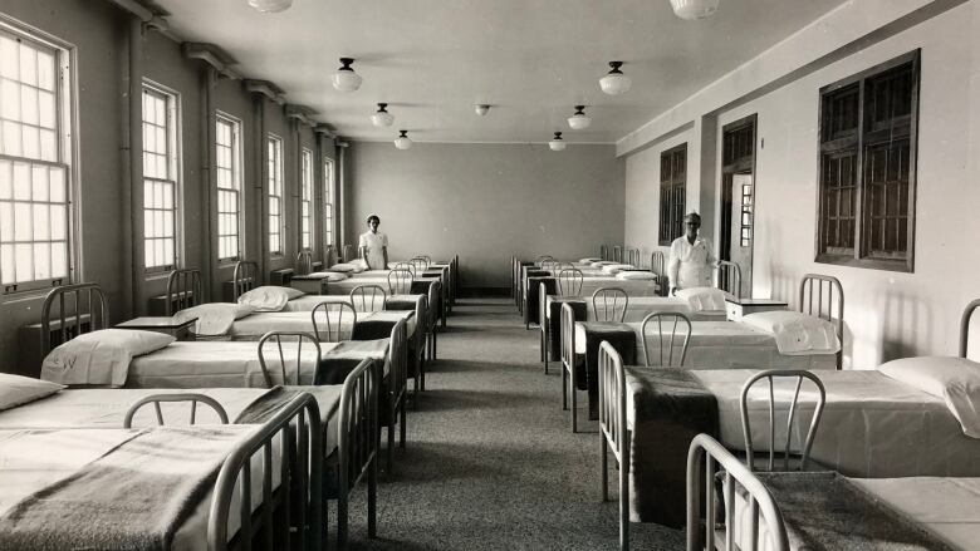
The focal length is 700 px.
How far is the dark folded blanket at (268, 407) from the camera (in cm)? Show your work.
Edge pixels: (233, 422), (303, 392)
True size ~ 30.0 cm
Size in pixels = sqrt((303 - 233)**2 + (422 - 392)**2) = 76 px
Distance from the camera = focal length * true size / size in pixels = 700 * 30.0 / 76 = 276.3 cm
